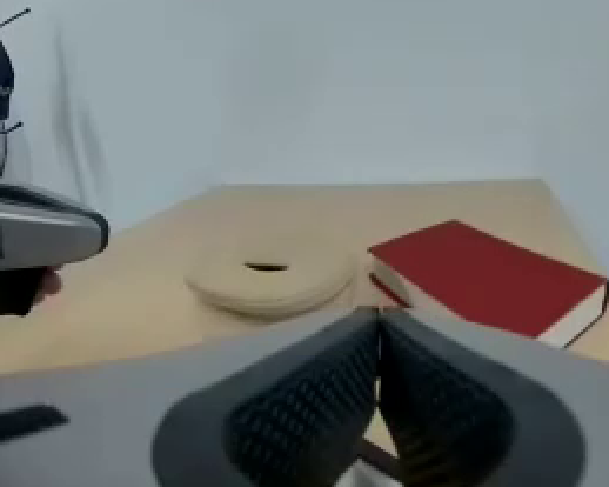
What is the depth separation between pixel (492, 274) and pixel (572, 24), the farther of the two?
20.5 cm
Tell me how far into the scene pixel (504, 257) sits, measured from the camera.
42.2 cm
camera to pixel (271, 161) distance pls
112.6 cm
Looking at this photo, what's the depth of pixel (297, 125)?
103.6 cm
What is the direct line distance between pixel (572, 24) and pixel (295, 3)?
78.5 cm
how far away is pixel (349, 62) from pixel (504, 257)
71.9 cm
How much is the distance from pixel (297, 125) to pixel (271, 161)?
15.2 cm
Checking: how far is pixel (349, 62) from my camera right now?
89.0 cm
